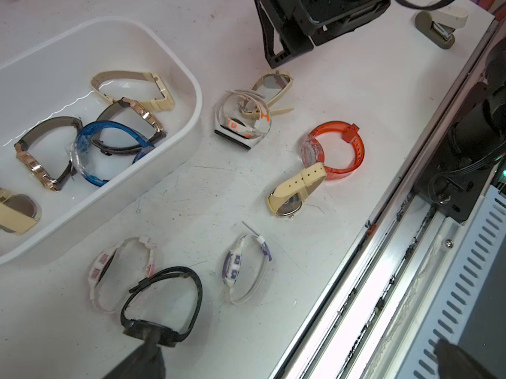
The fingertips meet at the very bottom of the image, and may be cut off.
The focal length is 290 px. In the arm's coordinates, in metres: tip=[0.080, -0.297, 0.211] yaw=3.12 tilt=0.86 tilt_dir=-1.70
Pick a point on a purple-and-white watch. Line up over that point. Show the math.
Purple-and-white watch: pixel (233, 267)
Spot straight below the gripper: (270, 335)
Error right in the image ≈ -0.037 m
Error up in the image ≈ 0.056 m
Image right, in the arm's axes = (cos(yaw), sin(yaw)) = (cos(3.12), sin(3.12)) = (-1.000, 0.022)
Image up, in the arm's axes = (-sin(yaw), cos(yaw)) = (-0.022, -1.000)
Move = error right · image right + error up · image up = -0.037 · (-1.000, 0.022) + 0.056 · (-0.022, -1.000) = (0.036, -0.057) m
Target = tip + move = (0.080, -0.297) + (0.036, -0.057) = (0.116, -0.354) m
Length of the move = √(0.036² + (-0.057)²) = 0.067 m
Already lined up (within 0.02 m)? 0.067 ≥ 0.02, so no
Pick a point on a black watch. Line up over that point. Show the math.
Black watch: pixel (149, 329)
Spot straight below the gripper: (270, 335)
Error right in the image ≈ -0.100 m
Error up in the image ≈ 0.007 m
Image right, in the arm's axes = (cos(yaw), sin(yaw)) = (cos(3.12), sin(3.12)) = (-1.000, 0.022)
Image up, in the arm's axes = (-sin(yaw), cos(yaw)) = (-0.022, -1.000)
Move = error right · image right + error up · image up = -0.100 · (-1.000, 0.022) + 0.007 · (-0.022, -1.000) = (0.100, -0.009) m
Target = tip + move = (0.080, -0.297) + (0.100, -0.009) = (0.180, -0.306) m
Length of the move = √(0.100² + (-0.009)²) = 0.100 m
Already lined up (within 0.02 m)? 0.100 ≥ 0.02, so no
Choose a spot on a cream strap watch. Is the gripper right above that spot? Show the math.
Cream strap watch: pixel (297, 186)
Spot straight below the gripper: (270, 335)
Error right in the image ≈ 0.020 m
Error up in the image ≈ 0.124 m
Image right, in the arm's axes = (cos(yaw), sin(yaw)) = (cos(3.12), sin(3.12)) = (-1.000, 0.022)
Image up, in the arm's axes = (-sin(yaw), cos(yaw)) = (-0.022, -1.000)
Move = error right · image right + error up · image up = 0.020 · (-1.000, 0.022) + 0.124 · (-0.022, -1.000) = (-0.023, -0.124) m
Target = tip + move = (0.080, -0.297) + (-0.023, -0.124) = (0.057, -0.421) m
Length of the move = √((-0.023)² + (-0.124)²) = 0.126 m
Lined up (within 0.02 m)? 0.126 ≥ 0.02, so no
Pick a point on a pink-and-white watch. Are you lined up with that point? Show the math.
Pink-and-white watch: pixel (101, 267)
Spot straight below the gripper: (270, 335)
Error right in the image ≈ -0.150 m
Error up in the image ≈ 0.054 m
Image right, in the arm's axes = (cos(yaw), sin(yaw)) = (cos(3.12), sin(3.12)) = (-1.000, 0.022)
Image up, in the arm's axes = (-sin(yaw), cos(yaw)) = (-0.022, -1.000)
Move = error right · image right + error up · image up = -0.150 · (-1.000, 0.022) + 0.054 · (-0.022, -1.000) = (0.149, -0.057) m
Target = tip + move = (0.080, -0.297) + (0.149, -0.057) = (0.229, -0.354) m
Length of the move = √(0.149² + (-0.057)²) = 0.160 m
Lined up (within 0.02 m)? 0.160 ≥ 0.02, so no
